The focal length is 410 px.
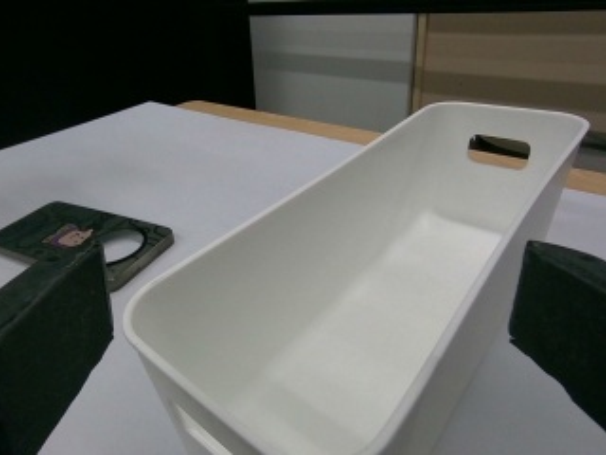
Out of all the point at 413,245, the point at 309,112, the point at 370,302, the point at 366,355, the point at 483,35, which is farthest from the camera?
the point at 309,112

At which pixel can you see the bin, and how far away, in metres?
(364, 292), 0.273 metres

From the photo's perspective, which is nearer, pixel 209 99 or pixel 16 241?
pixel 16 241

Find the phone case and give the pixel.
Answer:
(80, 239)

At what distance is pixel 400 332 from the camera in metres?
0.243

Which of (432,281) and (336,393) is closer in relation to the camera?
(336,393)

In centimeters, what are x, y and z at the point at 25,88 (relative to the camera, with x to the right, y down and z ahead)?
(-71.1, -35.8, 99.5)

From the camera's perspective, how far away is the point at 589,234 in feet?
1.056

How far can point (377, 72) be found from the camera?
1.542 m

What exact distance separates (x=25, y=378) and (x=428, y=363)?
0.095m

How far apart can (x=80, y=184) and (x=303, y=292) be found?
0.345 meters

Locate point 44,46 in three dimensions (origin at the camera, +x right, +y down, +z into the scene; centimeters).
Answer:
(-66.4, -46.6, 100.2)

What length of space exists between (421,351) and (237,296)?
0.111 m

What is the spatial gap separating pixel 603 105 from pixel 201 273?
1412 mm

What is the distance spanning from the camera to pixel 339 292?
0.264m

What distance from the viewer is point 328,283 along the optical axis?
251 mm

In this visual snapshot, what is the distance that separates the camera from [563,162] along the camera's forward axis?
8.52 inches

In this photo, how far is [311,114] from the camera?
1794mm

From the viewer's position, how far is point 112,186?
0.441 metres
